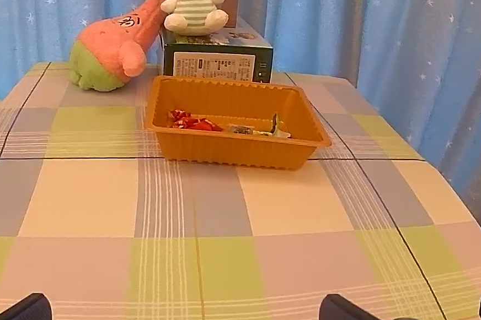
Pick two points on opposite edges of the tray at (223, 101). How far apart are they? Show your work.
True span ≈ 26.8 cm
Opposite edges: (146, 115), (324, 130)
Span in pixels = √((324 - 146)² + (130 - 115)²) = 179 px
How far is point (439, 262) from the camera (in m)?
0.474
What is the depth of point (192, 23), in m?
0.695
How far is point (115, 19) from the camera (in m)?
0.790
